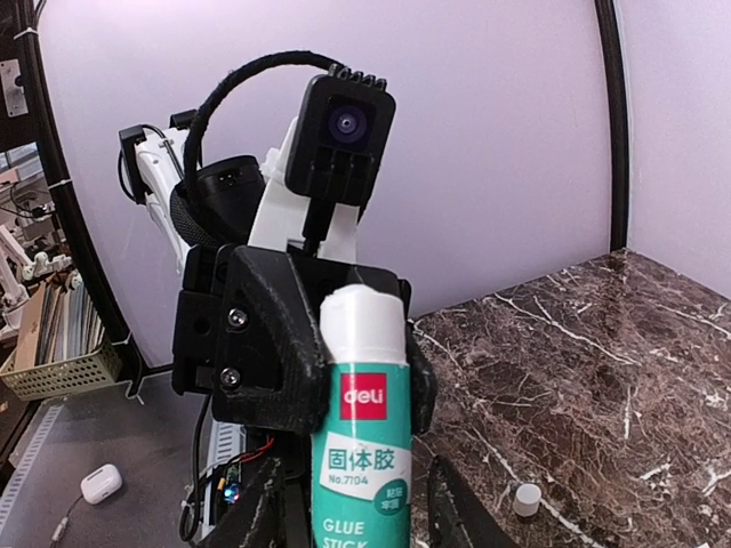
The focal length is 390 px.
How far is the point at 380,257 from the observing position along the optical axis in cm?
64.4

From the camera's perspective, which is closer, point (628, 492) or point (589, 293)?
point (628, 492)

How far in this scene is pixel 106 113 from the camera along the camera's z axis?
46.7 centimetres

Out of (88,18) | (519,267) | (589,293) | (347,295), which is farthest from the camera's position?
(519,267)

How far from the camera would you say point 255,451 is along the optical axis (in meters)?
0.413

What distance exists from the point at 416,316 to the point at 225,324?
53.4 centimetres

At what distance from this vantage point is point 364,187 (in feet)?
0.508

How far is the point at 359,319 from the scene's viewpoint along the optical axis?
0.085 m

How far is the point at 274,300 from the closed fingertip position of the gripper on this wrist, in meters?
0.051

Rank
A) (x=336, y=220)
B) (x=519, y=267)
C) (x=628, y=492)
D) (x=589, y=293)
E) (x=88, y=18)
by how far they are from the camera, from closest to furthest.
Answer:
(x=336, y=220)
(x=628, y=492)
(x=88, y=18)
(x=589, y=293)
(x=519, y=267)

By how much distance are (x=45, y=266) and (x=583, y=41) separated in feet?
4.497

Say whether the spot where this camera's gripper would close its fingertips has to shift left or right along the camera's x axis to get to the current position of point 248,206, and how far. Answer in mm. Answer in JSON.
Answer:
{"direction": "left", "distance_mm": 63}

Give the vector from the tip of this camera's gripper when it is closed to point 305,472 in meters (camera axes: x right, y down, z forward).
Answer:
(-0.054, 0.162, 0.293)

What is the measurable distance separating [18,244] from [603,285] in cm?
139.3

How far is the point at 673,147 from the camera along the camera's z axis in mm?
534

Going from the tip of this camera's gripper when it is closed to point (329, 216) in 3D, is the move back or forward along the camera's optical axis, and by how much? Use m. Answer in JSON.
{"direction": "forward", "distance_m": 0.072}

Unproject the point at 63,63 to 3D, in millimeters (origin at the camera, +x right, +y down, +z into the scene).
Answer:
(-441, -320, 417)

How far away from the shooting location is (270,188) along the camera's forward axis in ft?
0.542

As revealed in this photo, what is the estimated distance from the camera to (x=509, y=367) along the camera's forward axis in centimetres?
47.9

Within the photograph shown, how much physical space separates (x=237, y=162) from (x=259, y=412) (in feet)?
0.537

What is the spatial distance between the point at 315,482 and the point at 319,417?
0.049ft

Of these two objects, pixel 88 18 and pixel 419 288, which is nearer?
pixel 88 18

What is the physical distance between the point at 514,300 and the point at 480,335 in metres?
0.112

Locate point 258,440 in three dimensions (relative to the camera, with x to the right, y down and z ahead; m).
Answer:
(-0.116, 0.198, 0.432)

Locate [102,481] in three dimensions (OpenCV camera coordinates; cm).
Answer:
(-31.2, 25.4, 36.7)

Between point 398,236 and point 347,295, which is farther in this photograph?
point 398,236

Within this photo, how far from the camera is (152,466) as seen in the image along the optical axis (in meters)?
0.416
